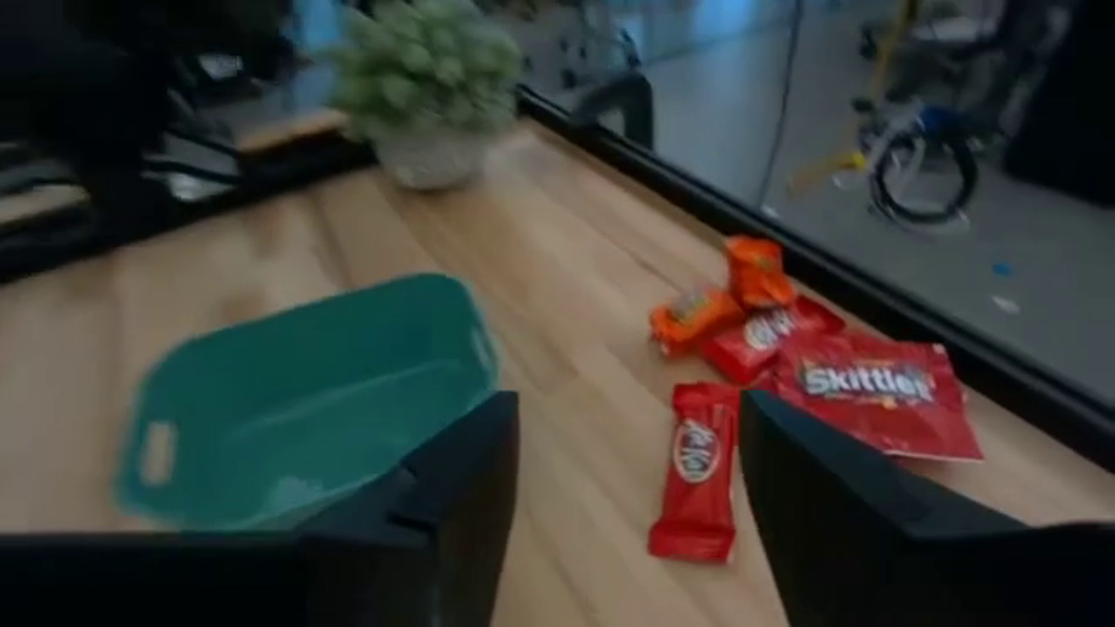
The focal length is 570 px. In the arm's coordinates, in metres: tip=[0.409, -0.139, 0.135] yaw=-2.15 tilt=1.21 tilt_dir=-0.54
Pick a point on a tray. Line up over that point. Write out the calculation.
Tray: pixel (298, 418)
Going straight down, the gripper lands: below the image
Offset right in the image ≈ -0.172 m
Offset up in the image ≈ 0.124 m
Image right, in the arm's axes = (cos(yaw), sin(yaw)) = (cos(-2.15), sin(-2.15)) = (-0.547, -0.837)
Image up, in the arm's axes = (-sin(yaw), cos(yaw)) = (0.837, -0.547)
Move = offset right × image right + offset up × image up = -0.172 × (-0.547, -0.837) + 0.124 × (0.837, -0.547) = (0.198, 0.076) m
Goal = tip + move = (0.409, -0.139) + (0.198, 0.076) = (0.607, -0.063) m
Distance to move = √(0.198² + 0.076²) = 0.212 m
Lined up before the move (within 0.02 m)? 0.212 ≥ 0.02, so no
